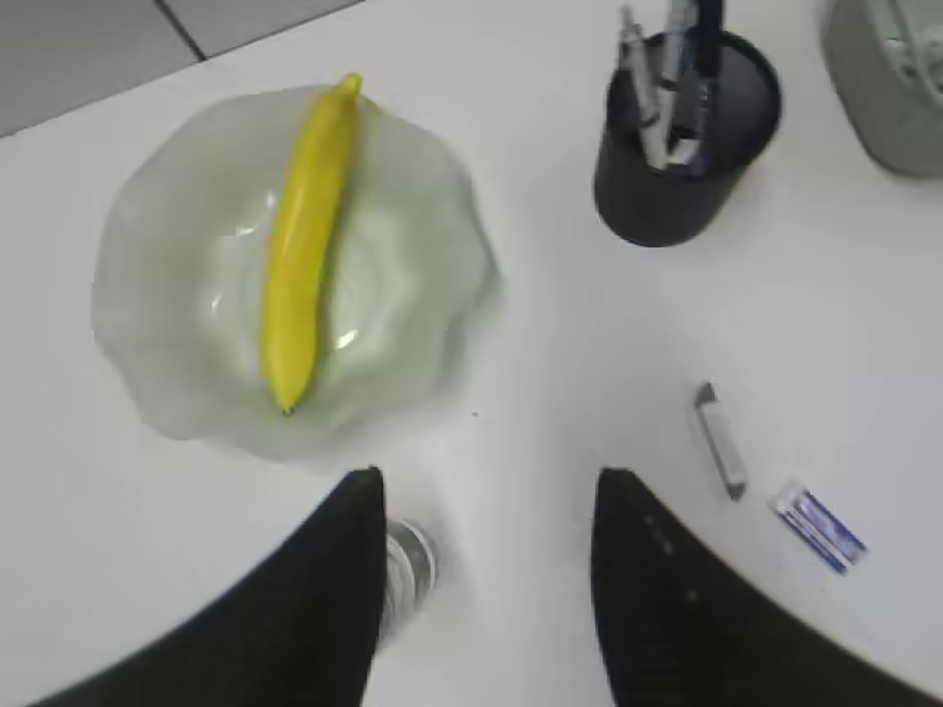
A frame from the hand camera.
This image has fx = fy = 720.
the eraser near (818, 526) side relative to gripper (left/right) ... right
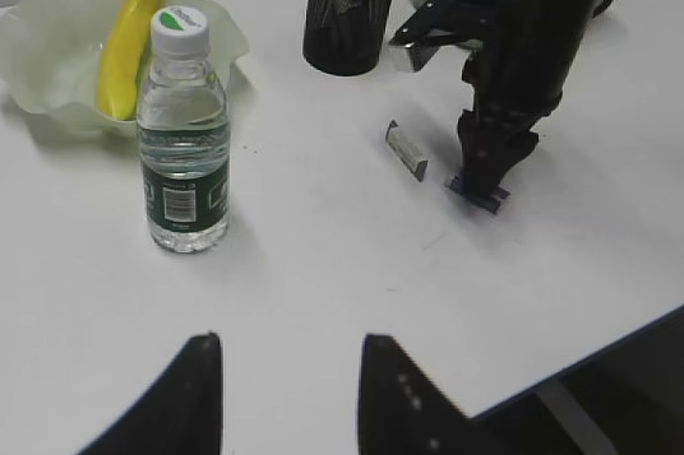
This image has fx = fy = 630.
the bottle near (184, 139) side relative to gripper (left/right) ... left
